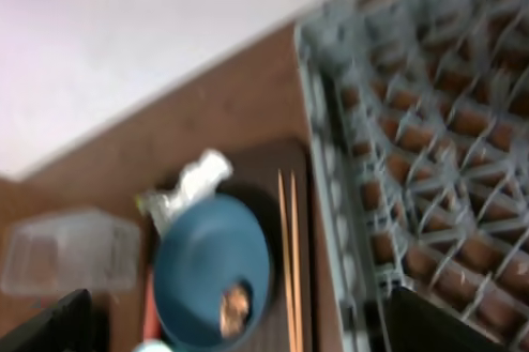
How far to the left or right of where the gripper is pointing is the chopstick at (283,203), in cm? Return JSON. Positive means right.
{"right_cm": 5.2}

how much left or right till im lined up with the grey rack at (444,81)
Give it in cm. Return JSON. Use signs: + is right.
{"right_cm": 22.0}

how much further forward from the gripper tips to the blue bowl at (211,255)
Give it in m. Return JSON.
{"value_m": 0.361}

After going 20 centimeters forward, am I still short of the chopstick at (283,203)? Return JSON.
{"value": true}

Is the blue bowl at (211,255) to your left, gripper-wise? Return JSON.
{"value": true}

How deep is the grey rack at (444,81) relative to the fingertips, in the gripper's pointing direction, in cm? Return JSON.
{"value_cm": 32.6}

